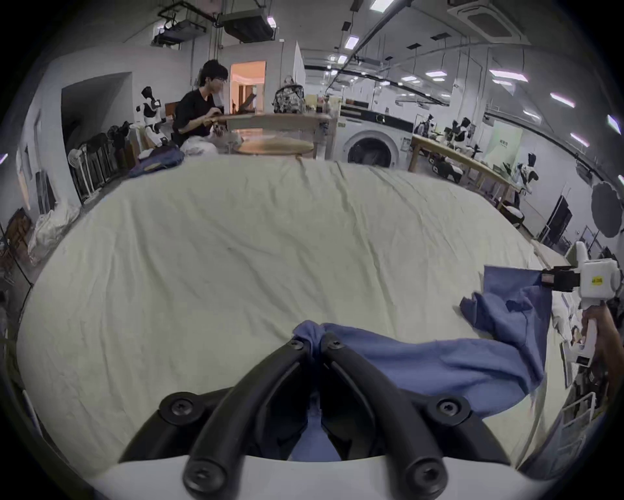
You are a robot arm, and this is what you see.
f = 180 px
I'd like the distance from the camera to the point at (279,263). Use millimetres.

294 millimetres

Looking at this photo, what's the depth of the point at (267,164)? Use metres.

0.645 metres

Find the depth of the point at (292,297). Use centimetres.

25.3 centimetres

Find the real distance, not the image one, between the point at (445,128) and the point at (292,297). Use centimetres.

619.3 centimetres

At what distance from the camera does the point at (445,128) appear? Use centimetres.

360.6 centimetres

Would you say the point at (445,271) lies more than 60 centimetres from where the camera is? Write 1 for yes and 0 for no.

0

